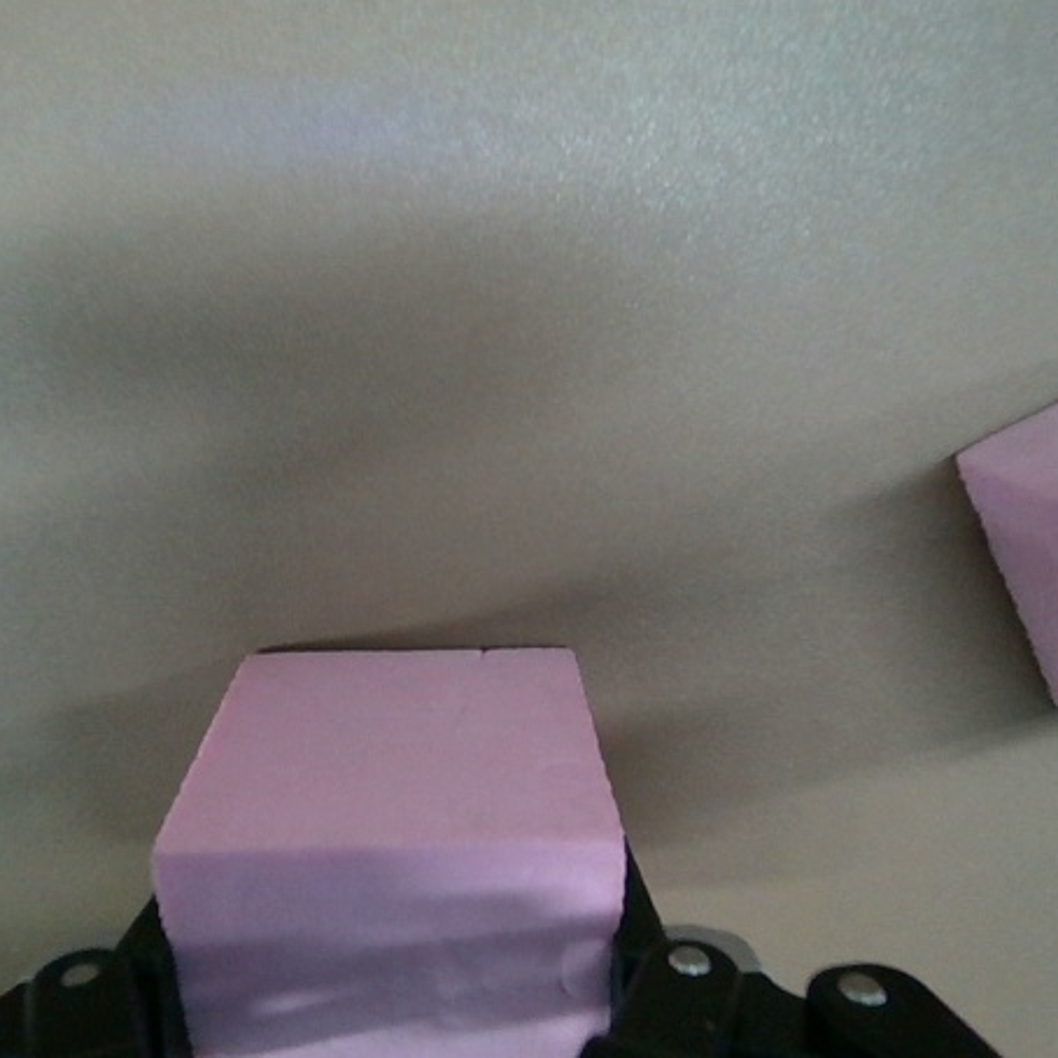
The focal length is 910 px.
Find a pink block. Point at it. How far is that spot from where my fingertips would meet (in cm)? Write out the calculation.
Where the fingertips would meet: at (409, 868), depth ≈ 16.4 cm
Pink block: at (388, 856), depth ≈ 11.8 cm
Ahead = object depth − fingertip depth = 11.8 − 16.4 = -4.6 cm
Right of the fingertips ≈ 0.0 cm
Down from the fingertips ≈ -1.8 cm
Straight-line distance = √(ahead² + right² + down²) = √((-4.6)² + 0.0² + (-1.8)²) = 4.9 cm
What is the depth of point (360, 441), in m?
0.158
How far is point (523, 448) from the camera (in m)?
0.158
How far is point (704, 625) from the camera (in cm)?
16.8
